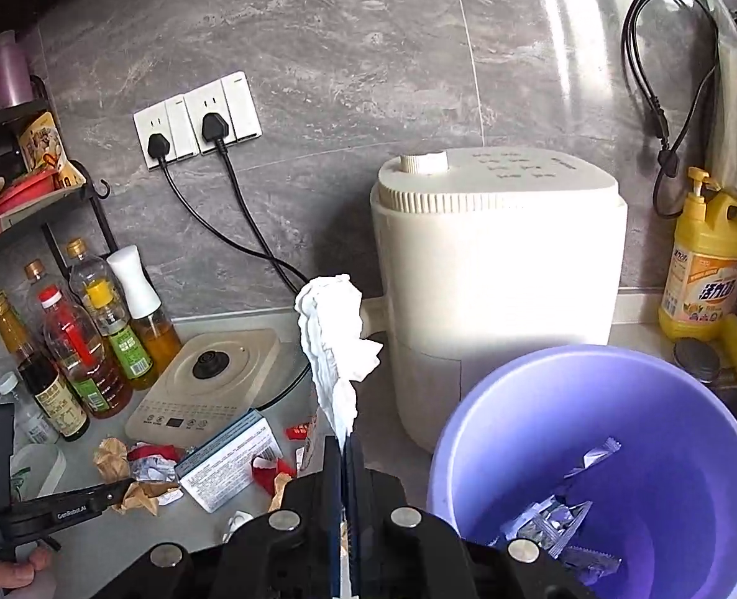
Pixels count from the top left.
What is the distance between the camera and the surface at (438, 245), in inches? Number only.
9
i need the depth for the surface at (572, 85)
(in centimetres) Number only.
35
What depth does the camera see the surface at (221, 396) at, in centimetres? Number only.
44
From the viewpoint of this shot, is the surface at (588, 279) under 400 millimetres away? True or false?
true
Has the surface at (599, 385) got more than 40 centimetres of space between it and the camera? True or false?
false
